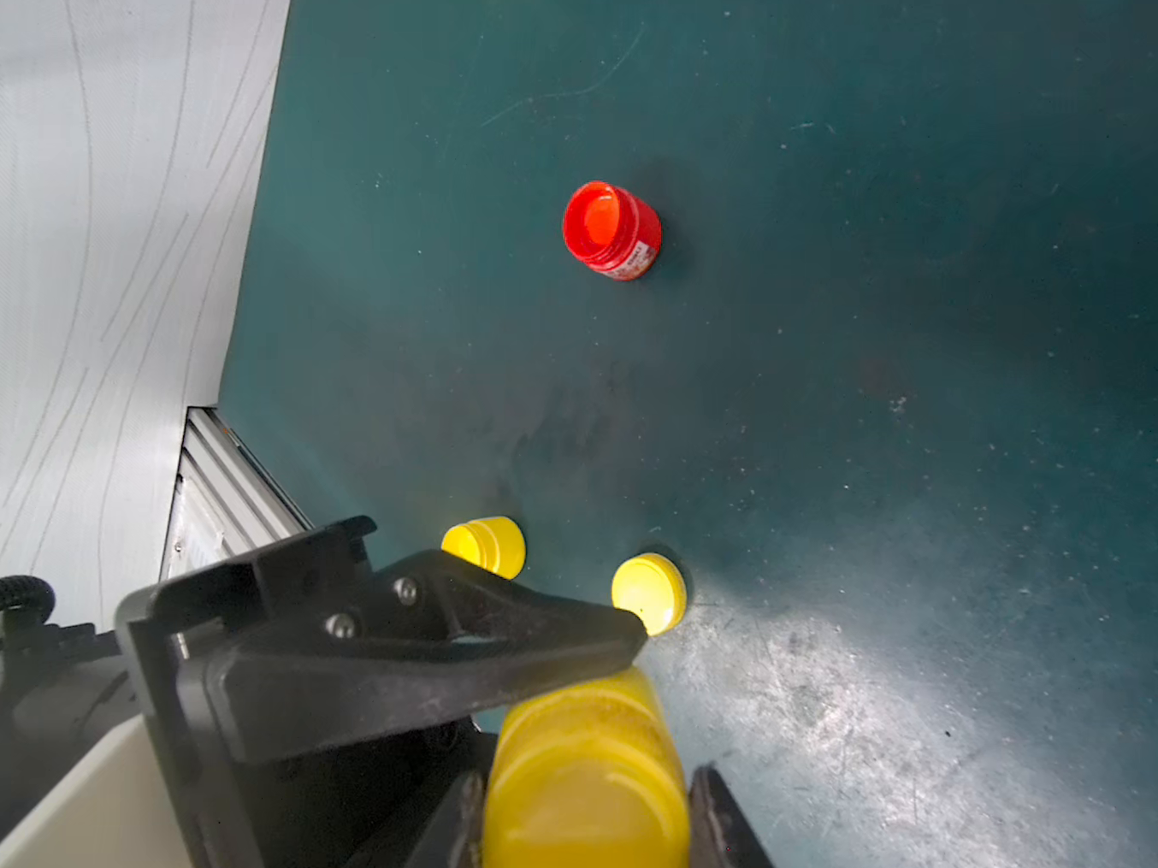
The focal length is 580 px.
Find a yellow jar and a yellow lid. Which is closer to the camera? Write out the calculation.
Yellow jar: at (584, 801), depth ~ 8.4 cm
Yellow lid: at (646, 591), depth ~ 25.8 cm
Depths: 8.4 < 25.8
Closer to the camera: yellow jar
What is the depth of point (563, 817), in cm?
8.4
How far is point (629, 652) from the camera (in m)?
0.11
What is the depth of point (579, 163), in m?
0.29
